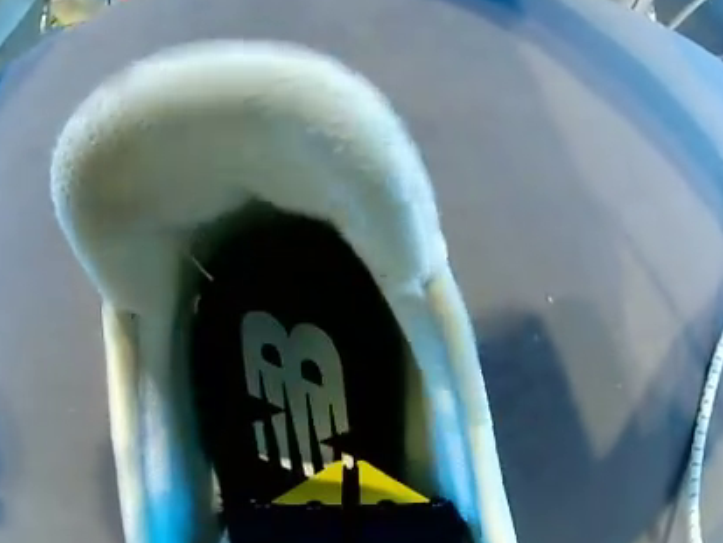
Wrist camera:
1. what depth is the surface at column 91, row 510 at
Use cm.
That's 11.5 centimeters.
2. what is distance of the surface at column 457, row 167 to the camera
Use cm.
Its depth is about 16.7 centimeters.
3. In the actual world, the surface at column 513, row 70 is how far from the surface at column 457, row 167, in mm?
90 millimeters or so.
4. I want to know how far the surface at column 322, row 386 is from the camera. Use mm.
105 millimeters or so.
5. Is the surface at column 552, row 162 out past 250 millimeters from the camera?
no
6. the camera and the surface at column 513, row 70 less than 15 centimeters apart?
no
